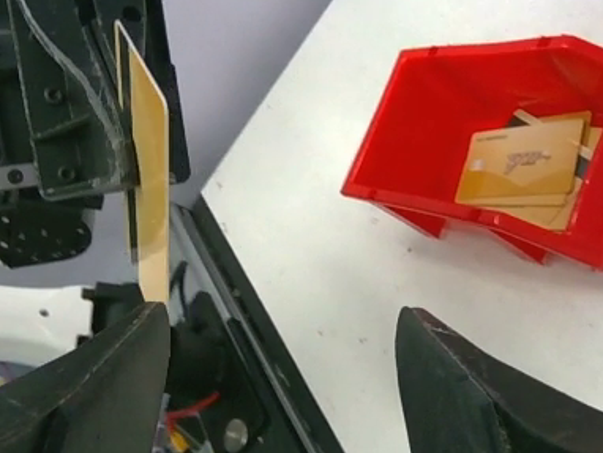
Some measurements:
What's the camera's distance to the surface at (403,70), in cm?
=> 46 cm.
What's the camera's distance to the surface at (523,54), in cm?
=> 38 cm.
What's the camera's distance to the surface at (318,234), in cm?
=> 58 cm.
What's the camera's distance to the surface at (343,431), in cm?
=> 47 cm.
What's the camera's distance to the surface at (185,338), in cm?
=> 58 cm.
